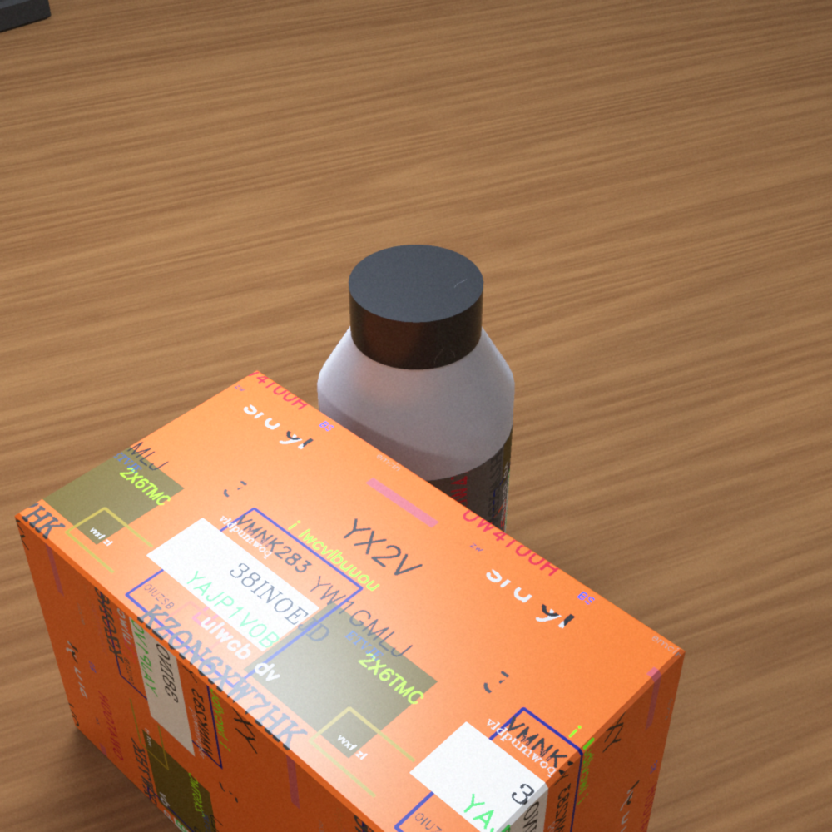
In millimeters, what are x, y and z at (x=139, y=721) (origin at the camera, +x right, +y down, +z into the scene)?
(-58, 64, 270)

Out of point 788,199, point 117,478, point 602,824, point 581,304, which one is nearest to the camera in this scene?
point 602,824

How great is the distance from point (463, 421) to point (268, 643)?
76mm

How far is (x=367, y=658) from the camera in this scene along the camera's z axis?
0.23 m

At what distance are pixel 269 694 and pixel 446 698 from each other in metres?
0.03

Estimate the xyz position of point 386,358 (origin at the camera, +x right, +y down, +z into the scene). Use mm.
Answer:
(-6, -13, 282)

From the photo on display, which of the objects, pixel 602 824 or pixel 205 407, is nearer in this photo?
pixel 602 824

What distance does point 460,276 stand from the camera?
28.6cm

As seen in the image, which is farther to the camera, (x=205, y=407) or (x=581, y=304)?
(x=581, y=304)

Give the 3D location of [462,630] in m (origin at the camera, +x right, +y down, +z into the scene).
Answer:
(0.009, 0.040, 0.238)

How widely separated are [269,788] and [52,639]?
7.8cm

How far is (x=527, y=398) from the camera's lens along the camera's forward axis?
1.321 feet

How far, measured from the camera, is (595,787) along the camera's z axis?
0.765 feet

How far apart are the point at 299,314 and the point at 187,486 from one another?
0.18 metres

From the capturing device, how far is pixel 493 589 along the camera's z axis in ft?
0.81

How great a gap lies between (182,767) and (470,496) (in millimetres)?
89

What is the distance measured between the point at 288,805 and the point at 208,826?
49mm

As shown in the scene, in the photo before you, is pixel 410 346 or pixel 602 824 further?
pixel 410 346

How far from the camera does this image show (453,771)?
0.21 m

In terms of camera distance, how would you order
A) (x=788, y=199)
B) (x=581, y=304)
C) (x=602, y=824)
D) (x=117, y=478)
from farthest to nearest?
(x=788, y=199), (x=581, y=304), (x=117, y=478), (x=602, y=824)

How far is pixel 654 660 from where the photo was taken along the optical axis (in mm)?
233

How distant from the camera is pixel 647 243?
0.47 metres

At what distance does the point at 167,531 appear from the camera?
25.8cm
